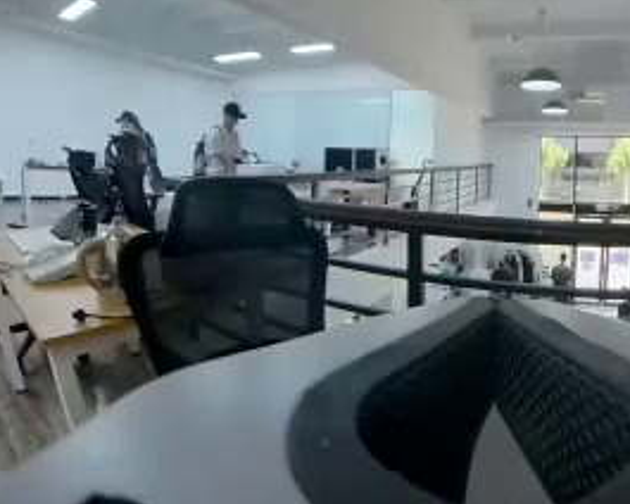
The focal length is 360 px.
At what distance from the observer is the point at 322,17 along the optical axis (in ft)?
8.427

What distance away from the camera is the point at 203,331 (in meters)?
0.943

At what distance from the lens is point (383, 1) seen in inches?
119.98

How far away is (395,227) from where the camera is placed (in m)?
1.299

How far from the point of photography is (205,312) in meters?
0.949

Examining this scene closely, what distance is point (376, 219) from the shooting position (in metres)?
1.334

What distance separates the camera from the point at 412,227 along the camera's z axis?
1.250 metres

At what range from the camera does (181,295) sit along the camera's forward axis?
92.1cm
